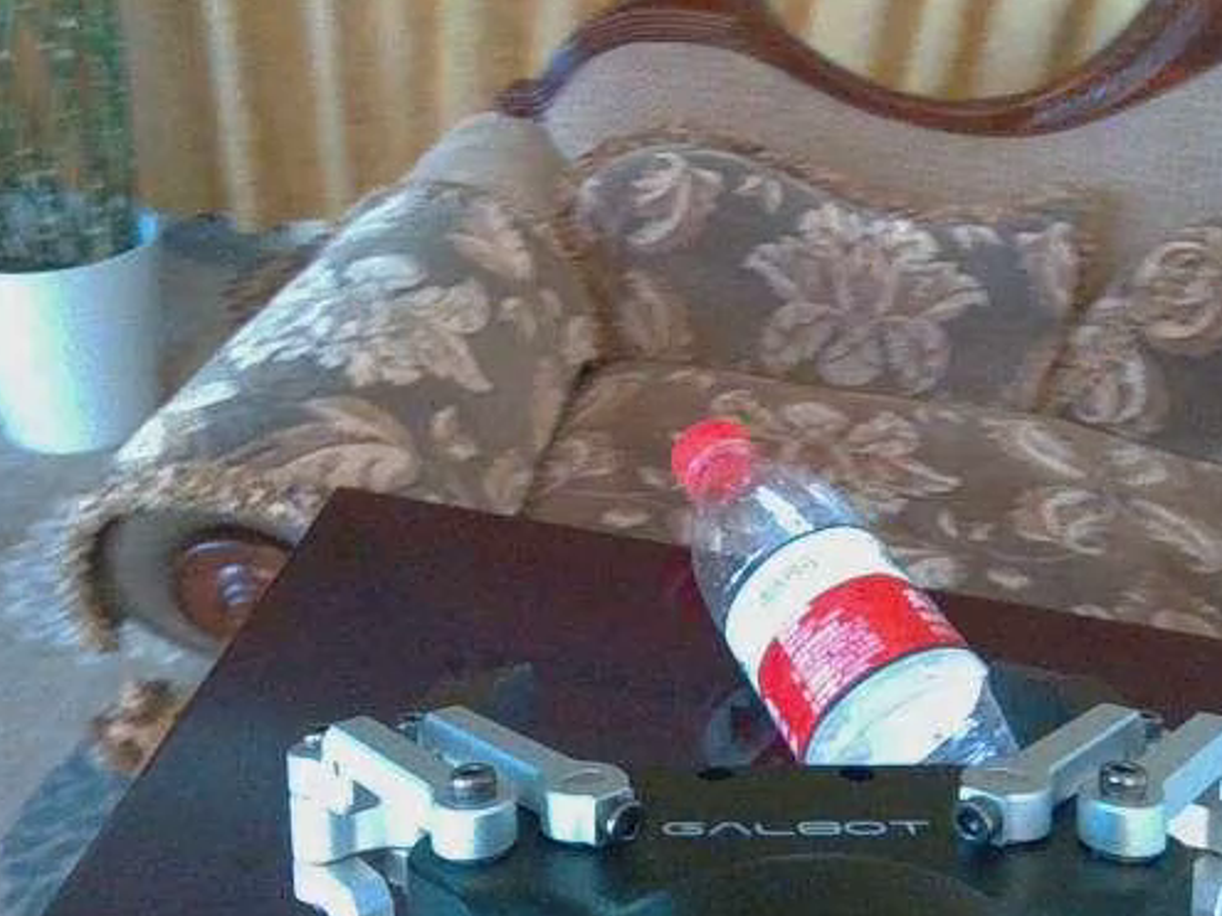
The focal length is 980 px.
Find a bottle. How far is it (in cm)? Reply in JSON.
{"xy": [862, 672], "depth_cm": 27.7}
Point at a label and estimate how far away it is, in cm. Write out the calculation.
Position in the image: (828, 611)
Edge pixels: (751, 679), (904, 576)
Size in pixels = √((904 - 751)² + (679 - 576)²) = 184 px
Actual size ≈ 5.8 cm
Depth = focal length × actual size / size in pixels = 980 × 5.8 / 184 = 30.9 cm
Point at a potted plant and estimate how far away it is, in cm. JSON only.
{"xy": [38, 258], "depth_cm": 146.1}
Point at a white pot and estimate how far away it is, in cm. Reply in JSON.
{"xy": [55, 344], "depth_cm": 149.4}
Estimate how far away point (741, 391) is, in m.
1.245
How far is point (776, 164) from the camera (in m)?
1.277
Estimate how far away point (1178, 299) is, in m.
1.237
